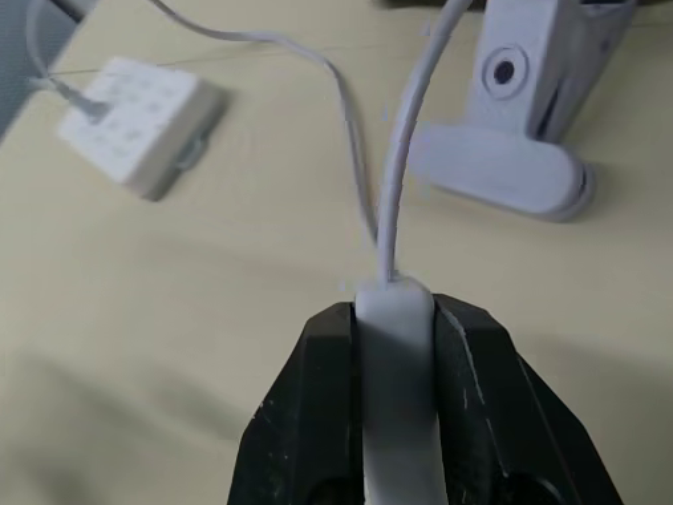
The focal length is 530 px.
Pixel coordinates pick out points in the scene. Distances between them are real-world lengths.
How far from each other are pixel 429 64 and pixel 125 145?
286 millimetres

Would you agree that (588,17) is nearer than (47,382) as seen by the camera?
Yes

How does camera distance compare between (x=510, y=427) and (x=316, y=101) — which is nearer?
(x=510, y=427)

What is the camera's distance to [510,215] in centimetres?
19.5

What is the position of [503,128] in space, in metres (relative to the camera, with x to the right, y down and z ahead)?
(0.060, -0.044, 0.187)

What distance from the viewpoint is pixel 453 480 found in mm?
74

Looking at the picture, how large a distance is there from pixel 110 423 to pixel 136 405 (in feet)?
0.06

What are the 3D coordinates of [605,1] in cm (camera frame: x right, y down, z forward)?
(10.6, -9.9, 20.7)

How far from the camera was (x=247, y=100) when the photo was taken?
13.30 inches

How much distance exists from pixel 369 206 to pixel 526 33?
9.2 cm

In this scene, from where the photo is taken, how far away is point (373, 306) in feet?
0.28

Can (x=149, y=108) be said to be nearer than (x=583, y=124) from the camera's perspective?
No

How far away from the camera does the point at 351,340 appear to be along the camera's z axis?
76 mm

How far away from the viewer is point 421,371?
0.277 ft

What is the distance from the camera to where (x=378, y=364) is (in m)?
0.08

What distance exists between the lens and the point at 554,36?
172mm

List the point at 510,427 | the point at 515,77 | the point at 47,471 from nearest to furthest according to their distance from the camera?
the point at 510,427 < the point at 515,77 < the point at 47,471

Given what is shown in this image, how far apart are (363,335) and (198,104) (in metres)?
0.28

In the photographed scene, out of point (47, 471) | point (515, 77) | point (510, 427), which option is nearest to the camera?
point (510, 427)

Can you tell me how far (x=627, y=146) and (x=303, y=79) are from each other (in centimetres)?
18.9

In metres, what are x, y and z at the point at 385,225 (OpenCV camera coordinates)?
(0.009, -0.005, 0.094)

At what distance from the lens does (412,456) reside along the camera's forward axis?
86 millimetres
